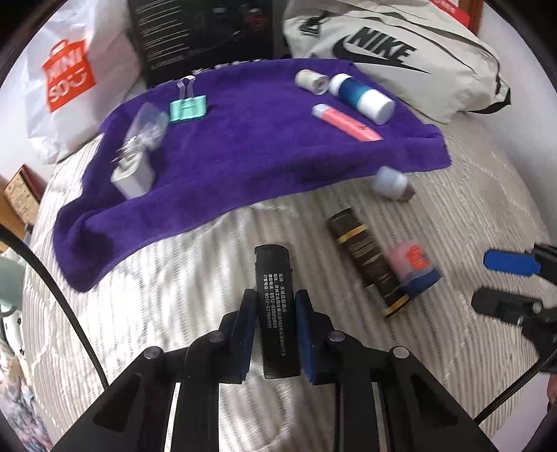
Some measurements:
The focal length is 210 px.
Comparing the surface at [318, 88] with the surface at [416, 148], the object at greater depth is the surface at [318, 88].
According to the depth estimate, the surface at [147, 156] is 16 centimeters from the camera.
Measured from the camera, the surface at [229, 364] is 7 centimeters away.
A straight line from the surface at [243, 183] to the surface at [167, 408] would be 13 centimeters long.
